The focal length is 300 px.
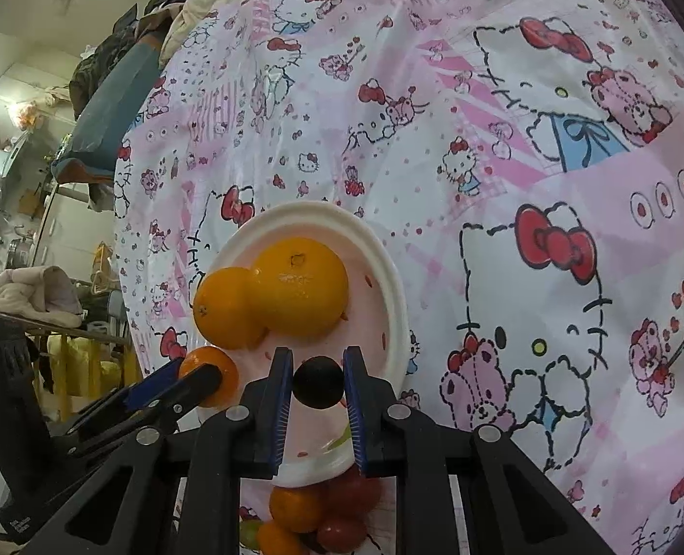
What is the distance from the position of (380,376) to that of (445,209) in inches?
3.88

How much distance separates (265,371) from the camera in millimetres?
220

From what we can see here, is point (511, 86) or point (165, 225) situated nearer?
point (511, 86)

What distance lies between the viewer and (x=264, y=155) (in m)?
0.259

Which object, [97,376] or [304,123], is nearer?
[304,123]

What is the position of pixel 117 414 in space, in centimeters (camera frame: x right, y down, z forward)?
(-15.4, 9.6, 14.8)

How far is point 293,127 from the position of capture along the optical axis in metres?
0.229

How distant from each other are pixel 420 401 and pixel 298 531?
0.401 ft

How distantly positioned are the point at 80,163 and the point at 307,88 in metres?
0.382

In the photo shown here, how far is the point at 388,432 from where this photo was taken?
2.87 inches

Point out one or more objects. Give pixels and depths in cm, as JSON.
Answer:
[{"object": "dark round grape", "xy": [318, 381], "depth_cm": 11.0}]

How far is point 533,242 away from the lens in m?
0.120

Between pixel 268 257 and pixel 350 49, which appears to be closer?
pixel 268 257

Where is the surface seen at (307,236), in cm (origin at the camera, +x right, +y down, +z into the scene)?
(-2.4, -2.9, 20.6)

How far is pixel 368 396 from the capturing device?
0.087m

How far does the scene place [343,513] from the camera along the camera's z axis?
0.455 ft

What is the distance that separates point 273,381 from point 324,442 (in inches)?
3.98

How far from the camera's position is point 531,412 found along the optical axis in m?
0.108
